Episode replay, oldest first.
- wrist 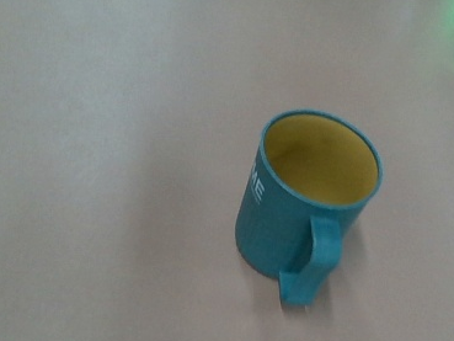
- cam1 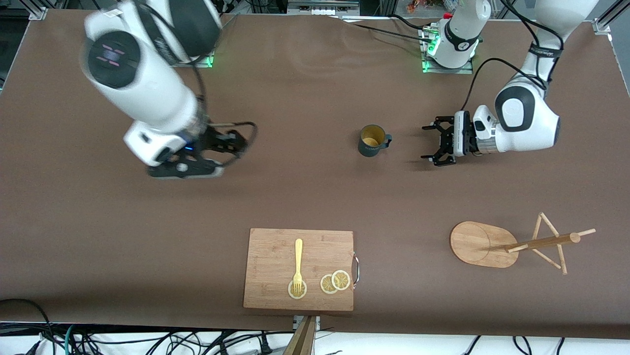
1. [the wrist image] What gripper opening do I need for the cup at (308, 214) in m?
About 0.067 m across.
